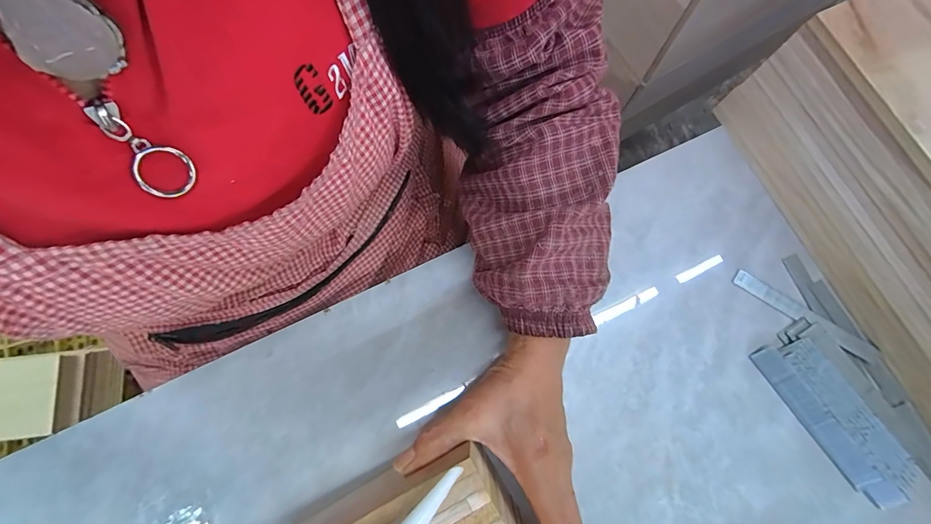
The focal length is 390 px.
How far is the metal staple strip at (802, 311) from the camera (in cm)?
31.8
